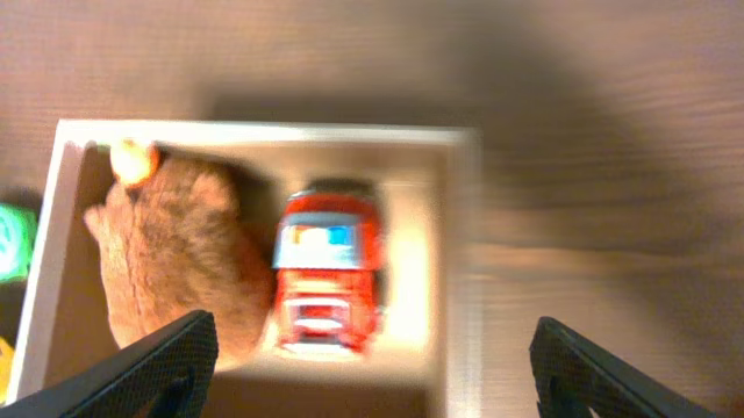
**What's the minimum gripper opening that fits around the red toy car?
1) 48 mm
2) 23 mm**
1) 48 mm

**How long is the red toy car please?
1) 59 mm
2) 29 mm
3) 41 mm
4) 85 mm**
4) 85 mm

**Tell me the distance from the camera to the red toy car.
1) 962 mm
2) 181 mm
3) 316 mm
4) 551 mm**
2) 181 mm

**Find the depth of the plush near column 184, row 265.
1) 167 mm
2) 336 mm**
1) 167 mm

